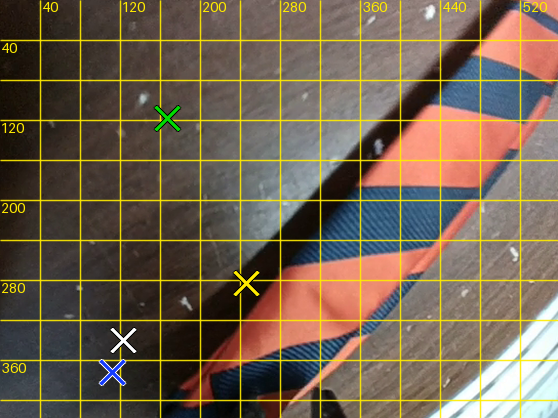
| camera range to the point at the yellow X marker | 94 millimeters |
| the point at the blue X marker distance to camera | 88 millimeters |
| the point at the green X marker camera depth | 81 millimeters |
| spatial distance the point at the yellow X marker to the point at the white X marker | 40 millimeters |
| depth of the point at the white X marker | 88 millimeters |
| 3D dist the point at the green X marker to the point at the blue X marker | 76 millimeters |
